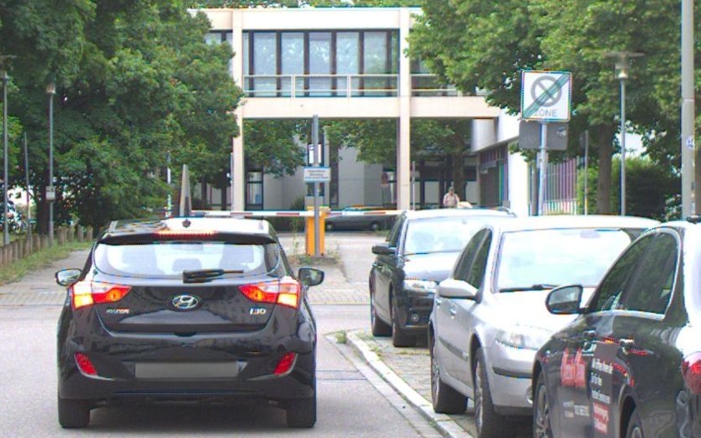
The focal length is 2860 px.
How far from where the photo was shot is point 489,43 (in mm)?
74860

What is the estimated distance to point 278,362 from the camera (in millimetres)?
18783

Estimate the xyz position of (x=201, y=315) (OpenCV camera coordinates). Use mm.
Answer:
(-977, 626, 18684)

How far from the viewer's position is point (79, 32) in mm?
53850

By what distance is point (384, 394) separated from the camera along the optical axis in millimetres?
23010

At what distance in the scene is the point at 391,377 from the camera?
83.2 feet

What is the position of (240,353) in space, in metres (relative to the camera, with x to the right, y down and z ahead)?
(-0.73, 0.89, 18.92)

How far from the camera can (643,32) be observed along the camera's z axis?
66.2 metres

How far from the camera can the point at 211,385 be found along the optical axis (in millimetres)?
18483

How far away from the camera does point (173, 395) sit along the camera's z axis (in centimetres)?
1864

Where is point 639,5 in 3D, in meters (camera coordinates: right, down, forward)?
(6.64, -4.88, 66.15)

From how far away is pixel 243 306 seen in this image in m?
18.8
